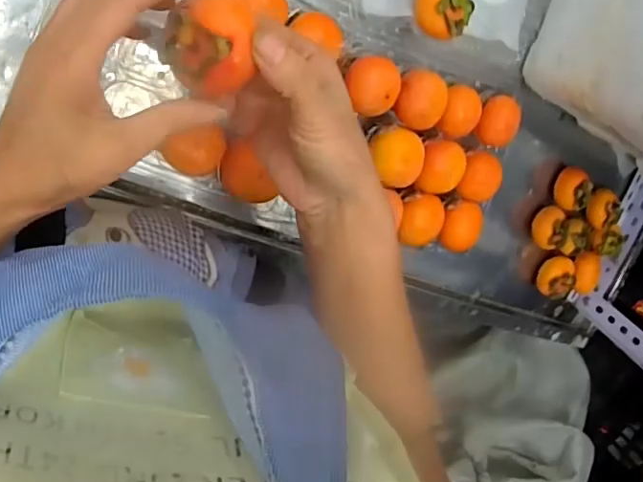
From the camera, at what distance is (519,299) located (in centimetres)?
70.6

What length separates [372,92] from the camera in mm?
432

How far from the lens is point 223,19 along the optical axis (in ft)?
0.776

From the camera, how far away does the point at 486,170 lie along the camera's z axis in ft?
1.804

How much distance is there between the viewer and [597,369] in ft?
4.321

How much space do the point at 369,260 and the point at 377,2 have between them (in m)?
0.214

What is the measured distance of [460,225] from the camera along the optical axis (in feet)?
1.814

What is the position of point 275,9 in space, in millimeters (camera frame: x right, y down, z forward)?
(-28, -163, 395)

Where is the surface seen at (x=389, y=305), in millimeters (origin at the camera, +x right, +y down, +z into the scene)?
(42, 39, 357)

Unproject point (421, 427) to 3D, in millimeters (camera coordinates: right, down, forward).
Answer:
(74, 128, 393)

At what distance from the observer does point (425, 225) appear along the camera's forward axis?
0.536 metres

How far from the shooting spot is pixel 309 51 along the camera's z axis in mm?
288

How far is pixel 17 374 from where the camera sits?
21.4cm

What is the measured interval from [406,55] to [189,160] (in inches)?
8.44
